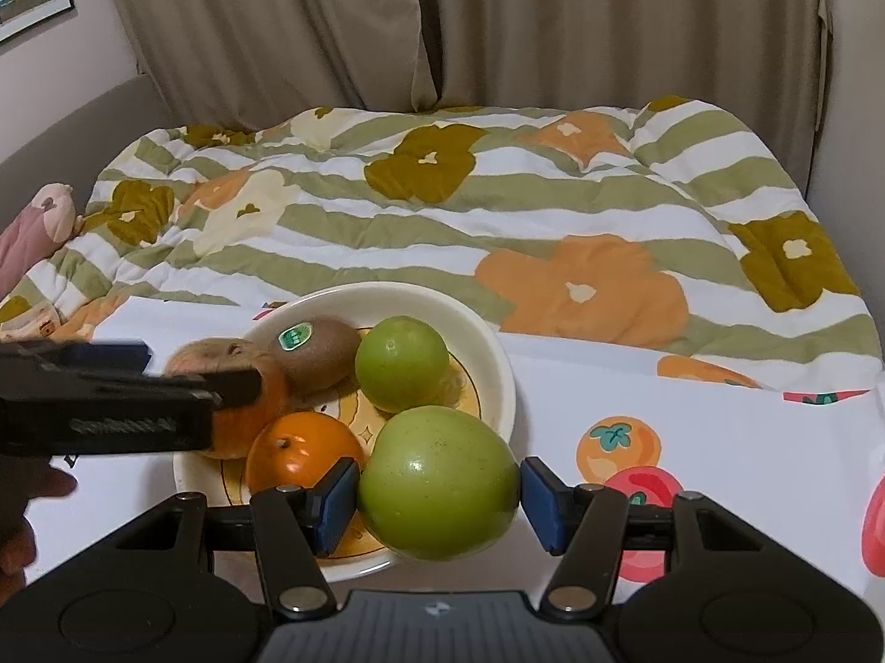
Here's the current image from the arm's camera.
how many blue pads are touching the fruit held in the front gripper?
Two blue pads are touching it.
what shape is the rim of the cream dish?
The rim is round.
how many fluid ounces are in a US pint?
A US pint is 16 US fluid ounces.
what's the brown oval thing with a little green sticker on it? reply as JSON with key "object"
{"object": "kiwi"}
